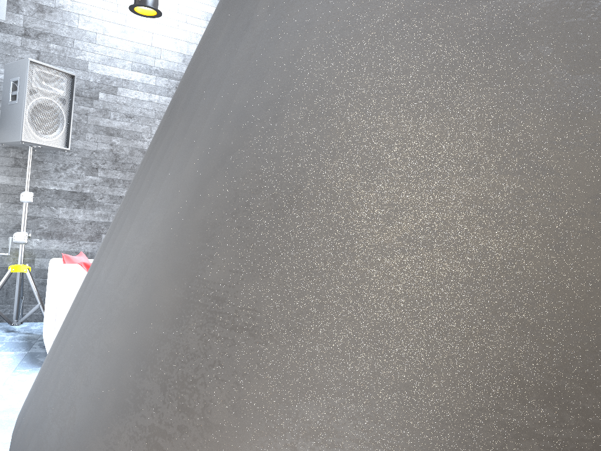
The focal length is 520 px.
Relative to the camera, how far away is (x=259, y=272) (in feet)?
0.69

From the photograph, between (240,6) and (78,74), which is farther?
(78,74)

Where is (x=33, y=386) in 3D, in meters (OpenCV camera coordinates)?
(-0.20, 0.12, 0.38)

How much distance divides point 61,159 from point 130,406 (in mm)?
5303

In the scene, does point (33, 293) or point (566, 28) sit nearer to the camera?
point (566, 28)

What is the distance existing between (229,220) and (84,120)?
5.37 metres

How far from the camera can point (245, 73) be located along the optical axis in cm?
29

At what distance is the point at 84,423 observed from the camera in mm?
253

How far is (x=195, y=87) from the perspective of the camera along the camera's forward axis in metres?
0.35

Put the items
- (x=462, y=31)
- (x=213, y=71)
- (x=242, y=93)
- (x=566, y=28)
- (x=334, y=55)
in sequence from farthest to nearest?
1. (x=213, y=71)
2. (x=242, y=93)
3. (x=334, y=55)
4. (x=462, y=31)
5. (x=566, y=28)

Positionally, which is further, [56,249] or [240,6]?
[56,249]

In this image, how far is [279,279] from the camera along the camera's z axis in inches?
7.9

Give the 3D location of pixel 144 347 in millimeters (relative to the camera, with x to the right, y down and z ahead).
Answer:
(-73, 57, 242)

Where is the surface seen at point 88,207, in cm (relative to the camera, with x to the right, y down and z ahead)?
(-209, -17, 513)

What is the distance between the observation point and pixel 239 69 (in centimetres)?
30

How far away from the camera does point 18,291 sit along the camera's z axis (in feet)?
14.6

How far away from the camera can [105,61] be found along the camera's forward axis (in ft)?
16.9

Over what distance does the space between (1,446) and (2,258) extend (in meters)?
2.87

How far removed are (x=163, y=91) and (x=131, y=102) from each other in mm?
357

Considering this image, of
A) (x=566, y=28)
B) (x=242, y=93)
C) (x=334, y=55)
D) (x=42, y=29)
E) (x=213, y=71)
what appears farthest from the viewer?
(x=42, y=29)

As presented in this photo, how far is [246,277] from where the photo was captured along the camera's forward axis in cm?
21

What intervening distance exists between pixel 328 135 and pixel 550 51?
9 cm

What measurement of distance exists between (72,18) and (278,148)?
559 cm
